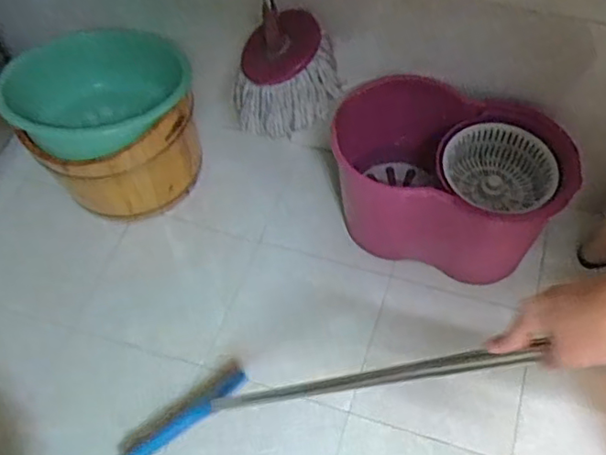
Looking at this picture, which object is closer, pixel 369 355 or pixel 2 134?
pixel 369 355

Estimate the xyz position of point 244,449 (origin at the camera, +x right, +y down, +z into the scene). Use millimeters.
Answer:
(-105, 401, 1082)

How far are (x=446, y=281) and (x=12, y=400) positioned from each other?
851mm

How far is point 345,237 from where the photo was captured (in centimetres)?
127.5

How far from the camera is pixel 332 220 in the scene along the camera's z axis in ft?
4.22

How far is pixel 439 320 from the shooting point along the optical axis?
1149mm

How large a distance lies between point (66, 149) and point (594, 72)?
3.172 ft

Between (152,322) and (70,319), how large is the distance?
0.537 ft

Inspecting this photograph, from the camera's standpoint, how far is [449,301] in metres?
1.17

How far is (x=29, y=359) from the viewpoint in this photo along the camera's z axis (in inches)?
46.03

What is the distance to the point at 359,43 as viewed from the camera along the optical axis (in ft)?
3.62

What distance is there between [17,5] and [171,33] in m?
0.32

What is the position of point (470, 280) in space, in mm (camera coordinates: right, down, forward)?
(348, 109, 1217)

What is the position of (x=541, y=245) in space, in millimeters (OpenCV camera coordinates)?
(490, 37, 1200)

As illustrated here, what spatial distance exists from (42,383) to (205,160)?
54.9 centimetres

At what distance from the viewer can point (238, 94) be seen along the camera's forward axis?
1145 mm

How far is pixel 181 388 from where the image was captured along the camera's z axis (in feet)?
3.78

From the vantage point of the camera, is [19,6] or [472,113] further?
[19,6]

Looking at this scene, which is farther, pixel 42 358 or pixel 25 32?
pixel 25 32

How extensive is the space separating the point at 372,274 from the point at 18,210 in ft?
2.53

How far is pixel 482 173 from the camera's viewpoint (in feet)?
3.69
